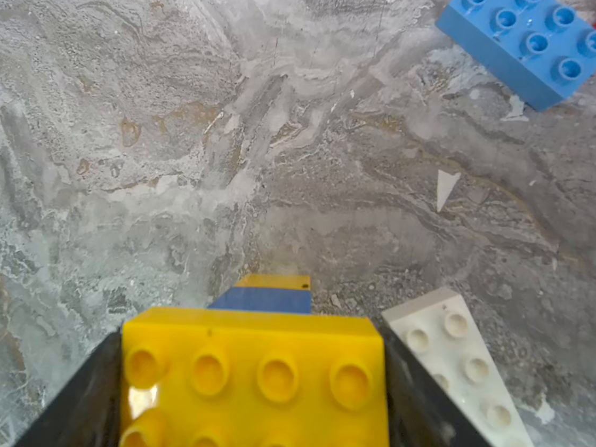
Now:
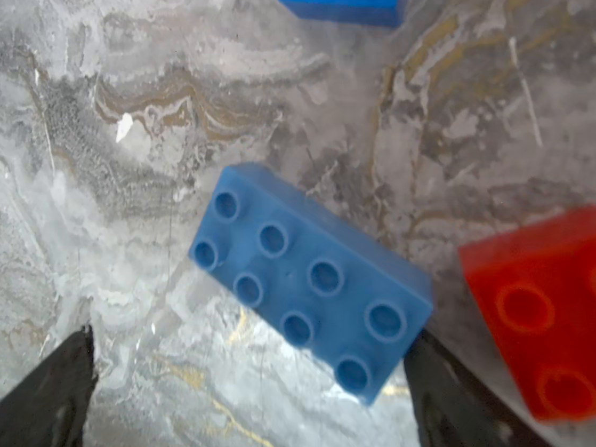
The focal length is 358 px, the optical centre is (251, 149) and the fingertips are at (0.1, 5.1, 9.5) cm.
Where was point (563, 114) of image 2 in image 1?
out of view
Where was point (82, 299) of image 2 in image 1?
[274, 77]
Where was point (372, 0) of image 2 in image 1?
out of view
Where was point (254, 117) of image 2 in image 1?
out of view
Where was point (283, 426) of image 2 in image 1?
[467, 147]
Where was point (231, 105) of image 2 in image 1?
out of view
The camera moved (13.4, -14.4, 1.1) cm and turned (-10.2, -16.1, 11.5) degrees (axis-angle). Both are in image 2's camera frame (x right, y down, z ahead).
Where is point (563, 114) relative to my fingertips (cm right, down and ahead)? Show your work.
Same point in image 1: out of view, so can't triangulate
Depth by eye ≈ 8.7 cm
Right of the camera = (x - centre x) × depth / focal length = (563 - 251) × 8.7 / 358 = 7.6 cm
Down from the camera = (y - centre y) × depth / focal length = (114 - 149) × 8.7 / 358 = -0.9 cm
Offset = (right, down, depth) - fingertips = (7.6, -0.9, 8.7) - (0.1, 5.1, 9.5) = (7.5, -6.0, -0.8) cm
Is that point where the fingertips would close? no
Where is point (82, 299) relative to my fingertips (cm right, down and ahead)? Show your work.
Same point in image 1: (274, 77)
Lens distortion: small
Without the rotation = (274, 77) rotated by (10.2, 16.1, -11.5) degrees = (360, -13)
Disparity in y = -13 - 299 = -312 px
Pixels from centre = -13 - 149 = -162 px
Depth = (focal length × move down - pixels from centre × move ahead) / disparity = (358 × (-14.4) - (-162) × 1.1) / (-312) = (-5155.2 - (-178.2)) / (-312) = -4977 / (-312) = 16.0 cm
Right of the camera ≈ -7.5 cm
Down from the camera ≈ 6.3 cm
Offset = (right, down, depth) - fingertips = (-7.5, 6.3, 16.0) - (0.1, 5.1, 9.5) = (-7.6, 1.2, 6.5) cm
Is that point where the fingertips would close? no
